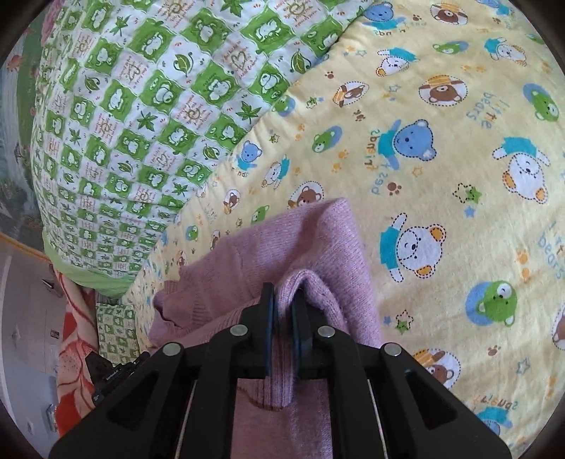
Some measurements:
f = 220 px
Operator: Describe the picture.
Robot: A black gripper is at a mauve-pink knitted cloth lying on yellow bedding with cartoon bears, beside a green and white patterned fabric.
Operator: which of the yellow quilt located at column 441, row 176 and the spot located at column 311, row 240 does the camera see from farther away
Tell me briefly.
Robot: The spot located at column 311, row 240.
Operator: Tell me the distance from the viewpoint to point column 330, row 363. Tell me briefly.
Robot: Looks like 0.066 meters.
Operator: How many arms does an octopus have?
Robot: An octopus has eight arms.
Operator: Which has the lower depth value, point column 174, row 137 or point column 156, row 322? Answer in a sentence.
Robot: Point column 174, row 137 is closer.
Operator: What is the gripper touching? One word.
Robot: Fabric
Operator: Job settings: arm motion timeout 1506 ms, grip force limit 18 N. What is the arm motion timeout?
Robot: 1506 ms
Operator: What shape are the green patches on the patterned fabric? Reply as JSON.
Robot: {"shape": "square"}
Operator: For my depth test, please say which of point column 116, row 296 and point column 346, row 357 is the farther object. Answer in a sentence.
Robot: It's point column 116, row 296.
